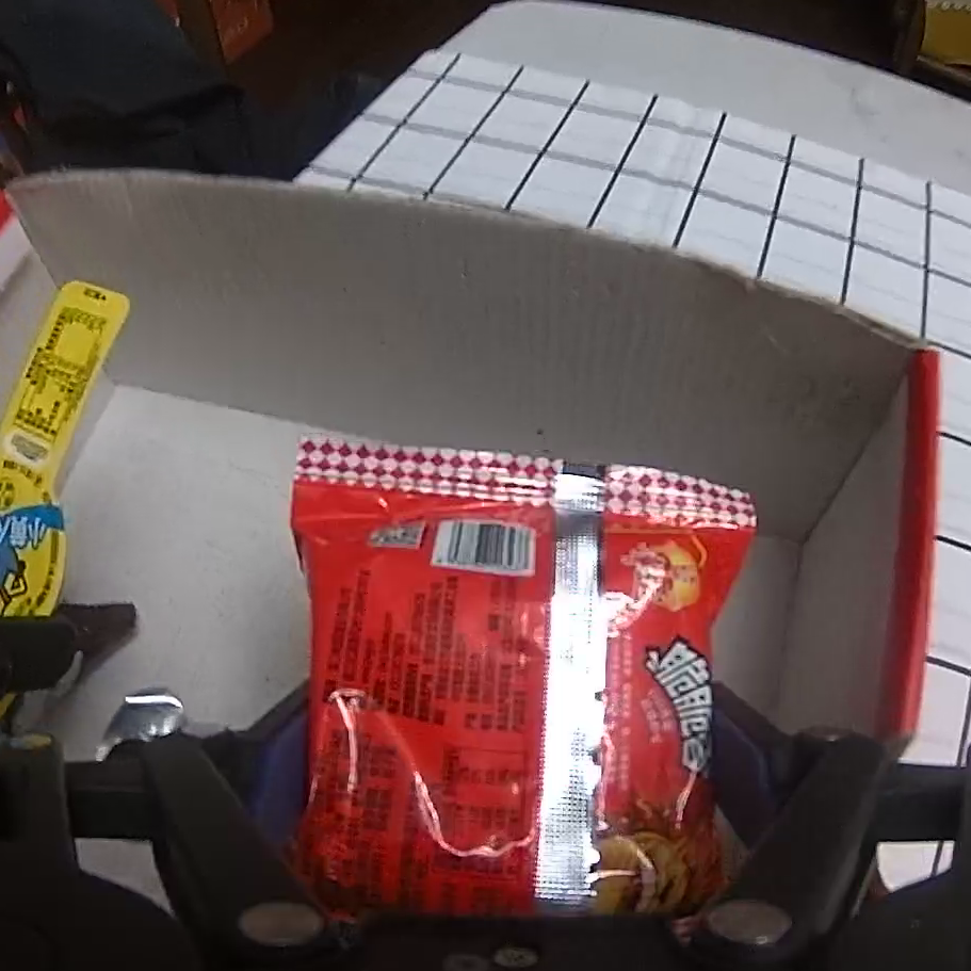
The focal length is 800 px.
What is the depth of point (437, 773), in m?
0.12
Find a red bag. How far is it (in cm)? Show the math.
Position in the image: (508, 643)
Edge pixels: (312, 673), (711, 706)
Size in pixels = √((711 - 312)² + (706 - 673)²) = 400 px
Physical size ≈ 6.7 cm
Distance from the camera = focal length · physical size / size in pixels = 800 · 6.7 / 400 = 13.4 cm
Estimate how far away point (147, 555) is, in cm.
25.9
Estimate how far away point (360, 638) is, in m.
0.13
